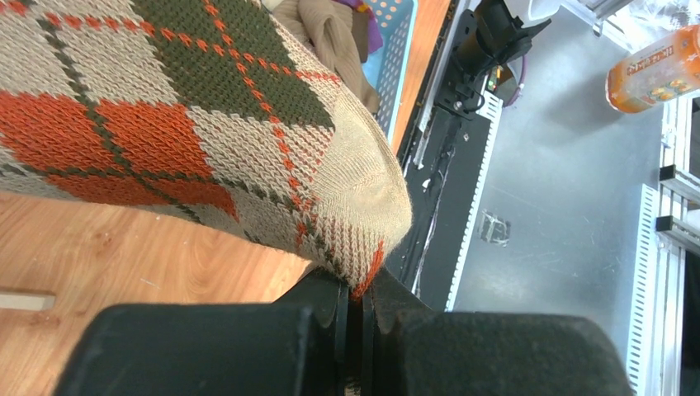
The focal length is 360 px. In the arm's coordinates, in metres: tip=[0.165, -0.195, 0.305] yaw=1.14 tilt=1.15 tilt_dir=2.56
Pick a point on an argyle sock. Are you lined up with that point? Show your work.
Argyle sock: pixel (178, 115)
Where the gripper would land if lowered straight down: (354, 246)
Gap right in the picture: about -0.061 m
Gap up in the picture: about 0.021 m
Picture right, in the arm's axes = (cos(yaw), sin(yaw)) = (cos(1.14), sin(1.14)) = (0.418, 0.909)
Picture up, in the arm's axes = (-sin(yaw), cos(yaw)) = (-0.909, 0.418)
Move = gap right * picture right + gap up * picture up = -0.061 * (0.418, 0.909) + 0.021 * (-0.909, 0.418) = (-0.045, -0.047) m
New position = tip + move = (0.165, -0.195) + (-0.045, -0.047) = (0.120, -0.242) m
Length of the move = sqrt((-0.045)^2 + (-0.047)^2) = 0.065 m
Lined up (within 0.02 m)? 0.065 >= 0.02, so no
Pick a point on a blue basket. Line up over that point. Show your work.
Blue basket: pixel (382, 77)
Where the gripper would land if lowered straight down: (354, 246)
Gap right in the picture: about 0.117 m
Gap up in the picture: about 0.270 m
Picture right, in the arm's axes = (cos(yaw), sin(yaw)) = (cos(1.14), sin(1.14)) = (0.418, 0.909)
Picture up, in the arm's axes = (-sin(yaw), cos(yaw)) = (-0.909, 0.418)
Move = gap right * picture right + gap up * picture up = 0.117 * (0.418, 0.909) + 0.270 * (-0.909, 0.418) = (-0.197, 0.219) m
New position = tip + move = (0.165, -0.195) + (-0.197, 0.219) = (-0.032, 0.024) m
Length of the move = sqrt((-0.197)^2 + 0.219^2) = 0.295 m
Lined up before moving (within 0.02 m)? 0.295 >= 0.02, so no
